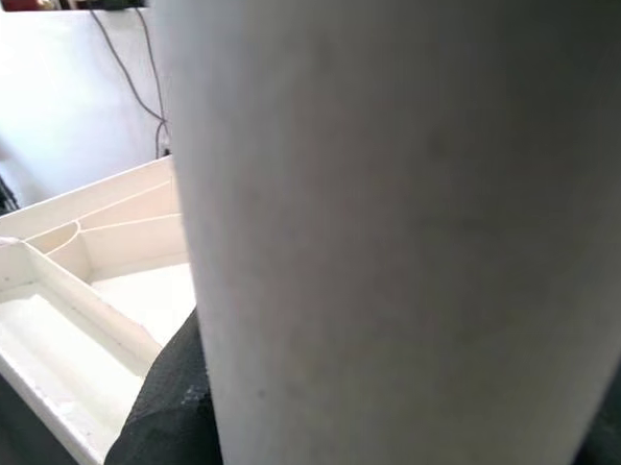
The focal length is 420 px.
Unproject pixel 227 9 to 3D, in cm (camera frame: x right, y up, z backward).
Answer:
(-0.9, 2.4, -4.5)

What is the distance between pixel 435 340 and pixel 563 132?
2.8 centimetres

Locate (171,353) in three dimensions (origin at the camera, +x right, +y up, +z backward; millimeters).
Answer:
(-23, -20, -70)

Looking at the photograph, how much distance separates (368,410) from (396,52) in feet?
0.152

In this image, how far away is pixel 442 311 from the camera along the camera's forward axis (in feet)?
0.171

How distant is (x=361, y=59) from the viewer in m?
0.044

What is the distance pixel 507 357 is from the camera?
0.055 meters

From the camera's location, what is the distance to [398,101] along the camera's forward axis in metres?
0.045

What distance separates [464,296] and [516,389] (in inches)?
0.67

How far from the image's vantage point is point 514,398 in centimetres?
5.8

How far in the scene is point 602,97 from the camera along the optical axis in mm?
45

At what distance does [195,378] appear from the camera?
66mm

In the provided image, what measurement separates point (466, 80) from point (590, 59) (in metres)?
0.013

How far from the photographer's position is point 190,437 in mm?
62

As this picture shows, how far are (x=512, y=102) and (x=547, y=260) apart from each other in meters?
0.019

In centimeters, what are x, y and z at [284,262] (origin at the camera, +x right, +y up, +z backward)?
(-0.3, -0.4, -5.2)

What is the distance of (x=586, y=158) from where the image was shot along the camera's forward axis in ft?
0.152
